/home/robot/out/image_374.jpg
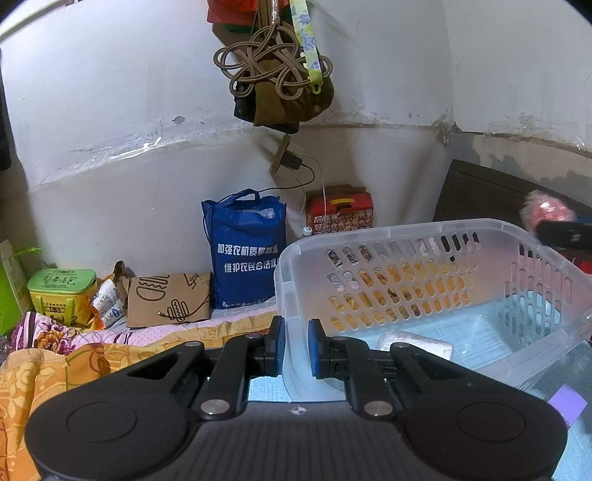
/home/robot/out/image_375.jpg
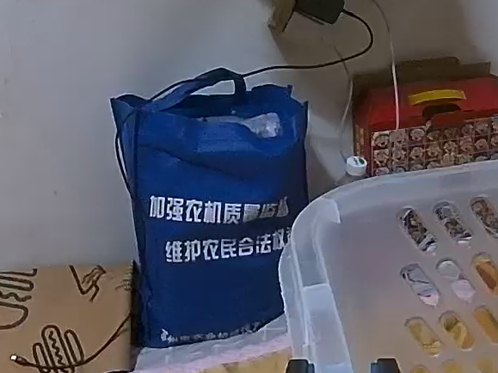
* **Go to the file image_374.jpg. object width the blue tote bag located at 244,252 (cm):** 24
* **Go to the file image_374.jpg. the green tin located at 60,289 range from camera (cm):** 66
